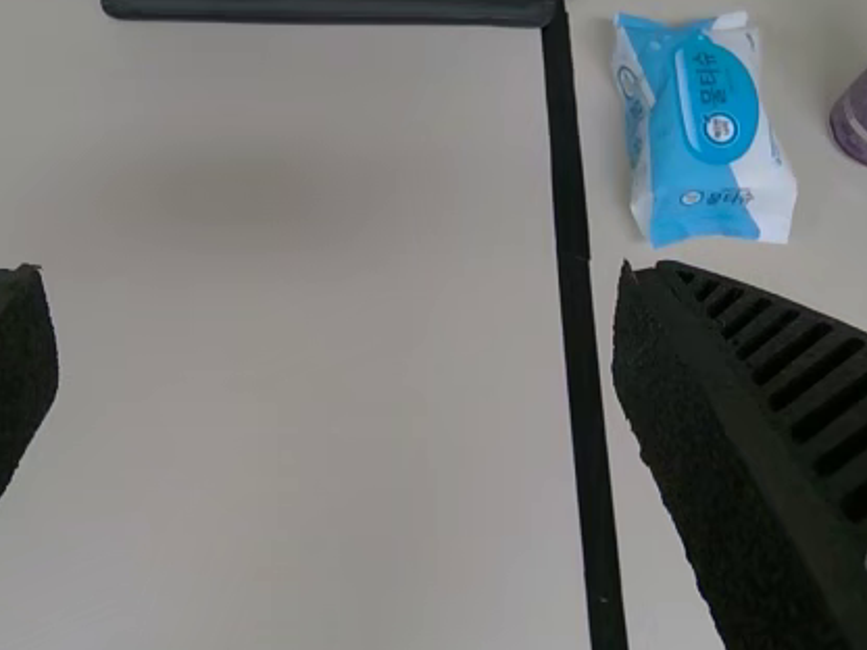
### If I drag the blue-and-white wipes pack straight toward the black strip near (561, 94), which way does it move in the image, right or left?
Left

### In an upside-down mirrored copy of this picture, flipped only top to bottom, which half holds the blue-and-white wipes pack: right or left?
Right

